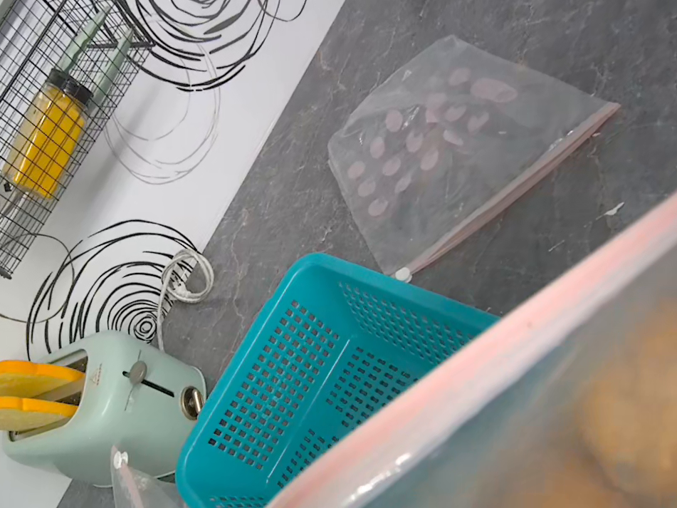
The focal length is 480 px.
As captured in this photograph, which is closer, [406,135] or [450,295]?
[450,295]

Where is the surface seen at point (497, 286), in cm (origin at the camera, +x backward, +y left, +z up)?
(-50.3, -14.6, -3.3)

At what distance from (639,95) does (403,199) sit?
22.9cm

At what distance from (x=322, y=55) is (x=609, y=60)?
0.432 m

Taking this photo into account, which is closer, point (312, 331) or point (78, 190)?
point (312, 331)

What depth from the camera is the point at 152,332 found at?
28.81 inches

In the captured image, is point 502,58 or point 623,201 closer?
point 623,201

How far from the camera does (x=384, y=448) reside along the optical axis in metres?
0.092

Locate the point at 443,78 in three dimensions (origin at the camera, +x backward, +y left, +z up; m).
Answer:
(-0.652, -0.117, 0.197)

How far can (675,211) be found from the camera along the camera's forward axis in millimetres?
123

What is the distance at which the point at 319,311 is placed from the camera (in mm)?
515

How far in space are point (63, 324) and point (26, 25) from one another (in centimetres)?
36.1

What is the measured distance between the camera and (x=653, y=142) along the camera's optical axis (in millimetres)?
504

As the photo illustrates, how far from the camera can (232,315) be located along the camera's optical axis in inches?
26.05

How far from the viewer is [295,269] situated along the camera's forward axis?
1.615 feet

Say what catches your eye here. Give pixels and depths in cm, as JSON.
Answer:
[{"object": "pink zip strip", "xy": [525, 329], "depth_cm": 10.4}]

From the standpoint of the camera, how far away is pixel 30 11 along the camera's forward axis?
51.3 cm

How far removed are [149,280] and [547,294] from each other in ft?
2.297
